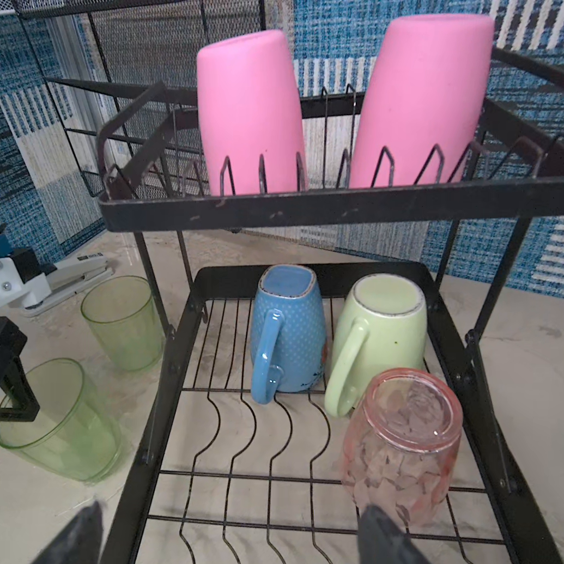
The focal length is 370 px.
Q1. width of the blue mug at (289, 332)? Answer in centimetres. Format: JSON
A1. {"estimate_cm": 7.5}

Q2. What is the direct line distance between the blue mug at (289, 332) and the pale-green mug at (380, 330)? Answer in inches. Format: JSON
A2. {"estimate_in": 3.2}

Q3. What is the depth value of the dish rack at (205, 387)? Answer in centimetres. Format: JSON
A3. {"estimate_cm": 41.6}

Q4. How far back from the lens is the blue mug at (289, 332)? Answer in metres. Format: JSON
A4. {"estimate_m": 0.351}

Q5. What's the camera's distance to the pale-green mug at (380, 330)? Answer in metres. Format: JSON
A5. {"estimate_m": 0.306}

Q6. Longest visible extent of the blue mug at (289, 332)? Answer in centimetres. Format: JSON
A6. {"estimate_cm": 12.4}

